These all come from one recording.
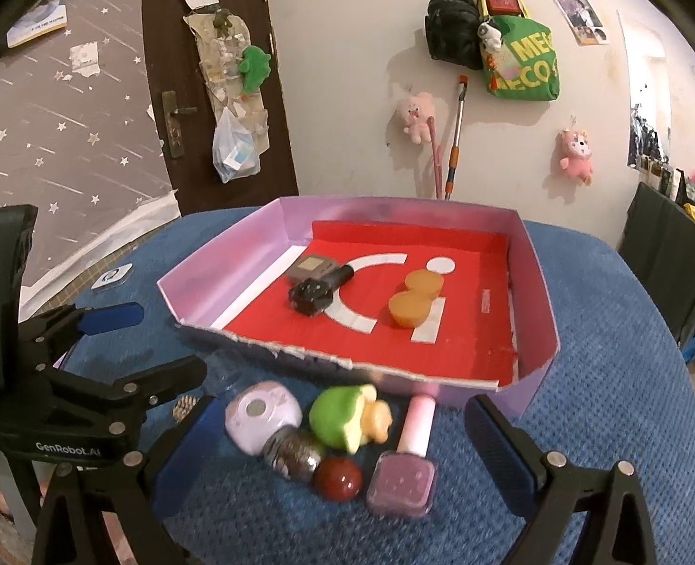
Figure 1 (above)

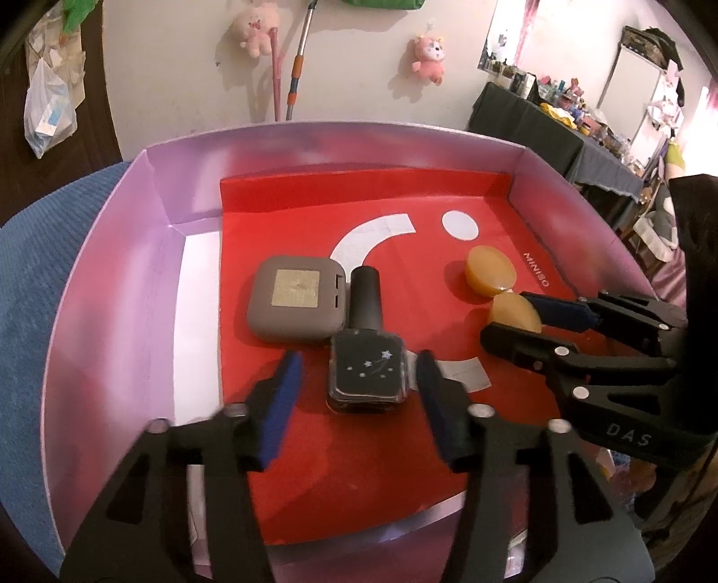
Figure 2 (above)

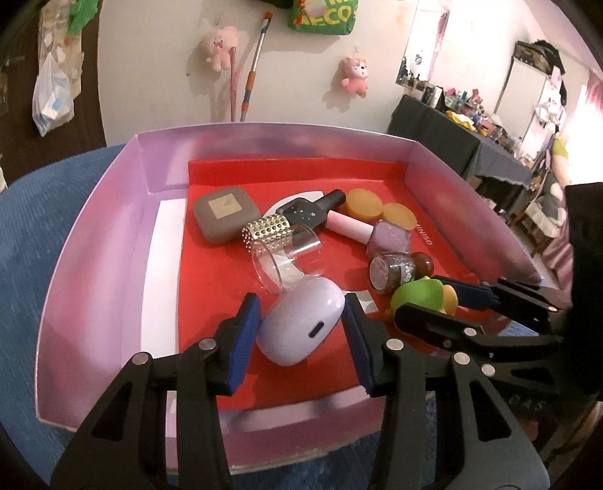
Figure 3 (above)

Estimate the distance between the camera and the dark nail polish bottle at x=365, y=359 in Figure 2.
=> 0.114 m
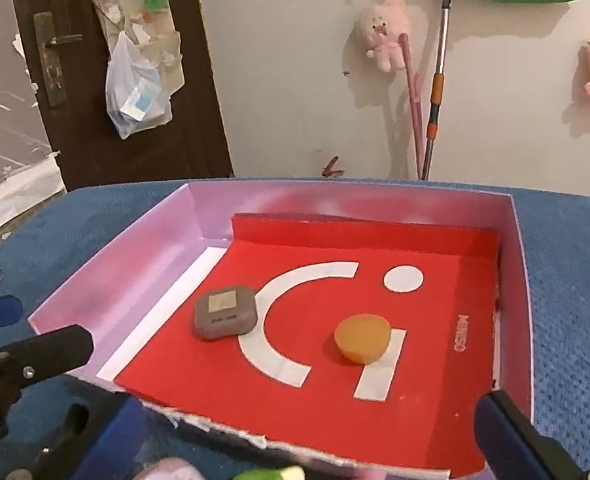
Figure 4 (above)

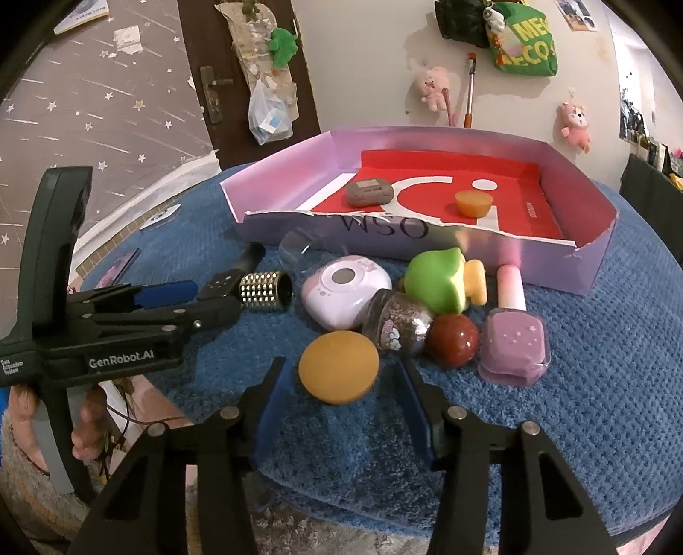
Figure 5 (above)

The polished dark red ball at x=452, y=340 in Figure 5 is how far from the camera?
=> 0.111 m
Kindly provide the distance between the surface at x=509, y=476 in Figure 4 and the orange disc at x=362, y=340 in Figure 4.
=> 0.181 m
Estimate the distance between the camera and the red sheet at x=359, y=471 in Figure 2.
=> 0.101 m
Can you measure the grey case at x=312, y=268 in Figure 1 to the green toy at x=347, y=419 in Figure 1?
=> 0.194 m
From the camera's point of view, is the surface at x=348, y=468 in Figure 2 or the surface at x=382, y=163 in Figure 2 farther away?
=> the surface at x=382, y=163 in Figure 2
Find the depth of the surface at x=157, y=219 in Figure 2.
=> 0.149 m
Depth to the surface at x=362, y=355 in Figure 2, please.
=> 0.115 m
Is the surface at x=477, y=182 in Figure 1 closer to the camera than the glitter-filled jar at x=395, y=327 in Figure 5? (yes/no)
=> no
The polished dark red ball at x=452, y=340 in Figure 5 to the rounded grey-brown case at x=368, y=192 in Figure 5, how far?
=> 0.190 m
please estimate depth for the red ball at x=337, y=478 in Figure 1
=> 0.127 m
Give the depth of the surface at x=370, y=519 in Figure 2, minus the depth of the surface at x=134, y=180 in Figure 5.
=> -0.427 m
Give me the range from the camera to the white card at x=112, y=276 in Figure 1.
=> 0.418 m
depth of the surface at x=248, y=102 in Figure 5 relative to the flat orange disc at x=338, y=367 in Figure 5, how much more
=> 0.726 m
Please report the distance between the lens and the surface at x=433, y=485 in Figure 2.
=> 0.099 m
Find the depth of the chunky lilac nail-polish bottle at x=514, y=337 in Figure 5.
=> 0.104 m
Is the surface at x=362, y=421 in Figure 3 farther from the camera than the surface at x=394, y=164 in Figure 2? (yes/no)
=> no
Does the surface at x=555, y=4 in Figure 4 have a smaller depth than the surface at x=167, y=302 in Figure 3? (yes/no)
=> no
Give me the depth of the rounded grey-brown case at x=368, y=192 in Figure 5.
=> 0.251 m
